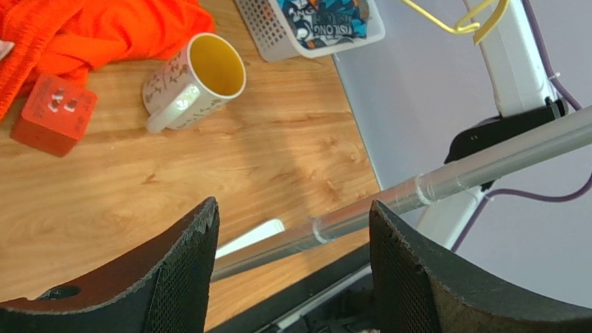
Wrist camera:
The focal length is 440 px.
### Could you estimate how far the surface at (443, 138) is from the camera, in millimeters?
The camera is 885 mm from the surface at (443, 138).

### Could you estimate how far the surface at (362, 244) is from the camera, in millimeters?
The camera is 850 mm from the surface at (362, 244).

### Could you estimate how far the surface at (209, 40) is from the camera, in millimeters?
The camera is 553 mm from the surface at (209, 40).

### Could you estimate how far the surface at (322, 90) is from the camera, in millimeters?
The camera is 904 mm from the surface at (322, 90).

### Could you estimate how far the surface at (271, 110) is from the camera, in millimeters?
The camera is 770 mm from the surface at (271, 110).

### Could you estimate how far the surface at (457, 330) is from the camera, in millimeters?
The camera is 67 mm from the surface at (457, 330).

